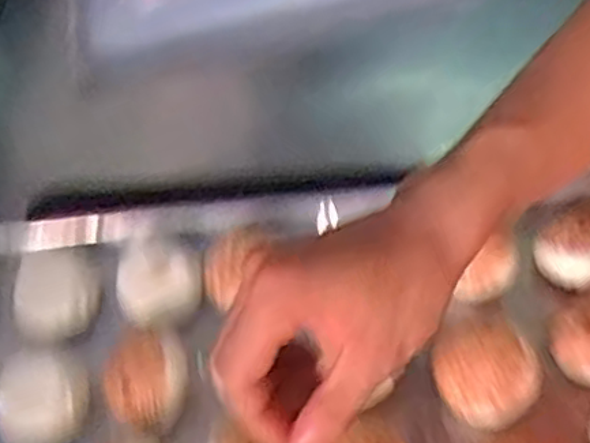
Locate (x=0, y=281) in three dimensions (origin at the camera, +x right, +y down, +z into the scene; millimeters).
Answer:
(-201, 41, 560)

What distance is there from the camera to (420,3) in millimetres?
806

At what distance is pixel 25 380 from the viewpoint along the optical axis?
1.680 ft

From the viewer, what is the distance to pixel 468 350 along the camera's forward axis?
1.507ft

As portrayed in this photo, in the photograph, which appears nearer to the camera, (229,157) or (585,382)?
(585,382)

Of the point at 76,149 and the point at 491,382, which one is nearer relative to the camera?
the point at 491,382

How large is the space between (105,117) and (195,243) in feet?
0.828

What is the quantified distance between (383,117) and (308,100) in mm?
92

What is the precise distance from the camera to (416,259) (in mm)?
331

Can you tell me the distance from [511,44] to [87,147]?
17.84 inches

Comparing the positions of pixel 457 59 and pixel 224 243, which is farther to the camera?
pixel 457 59

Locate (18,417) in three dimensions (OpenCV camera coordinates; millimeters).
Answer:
(-168, 119, 493)

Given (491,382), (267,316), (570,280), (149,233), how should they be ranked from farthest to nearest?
1. (149,233)
2. (570,280)
3. (491,382)
4. (267,316)

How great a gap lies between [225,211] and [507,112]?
253 millimetres

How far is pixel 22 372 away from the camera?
20.32 inches

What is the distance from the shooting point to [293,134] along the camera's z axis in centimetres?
85.1

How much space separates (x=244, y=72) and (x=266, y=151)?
0.321 feet

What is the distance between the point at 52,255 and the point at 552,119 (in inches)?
14.24

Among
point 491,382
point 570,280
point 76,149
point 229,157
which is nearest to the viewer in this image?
point 491,382

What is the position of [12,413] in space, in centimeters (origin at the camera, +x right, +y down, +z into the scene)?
(-17.2, 11.8, 49.7)

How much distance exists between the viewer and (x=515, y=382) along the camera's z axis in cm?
45.7

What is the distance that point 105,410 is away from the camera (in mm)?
487

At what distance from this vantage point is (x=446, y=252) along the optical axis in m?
0.336
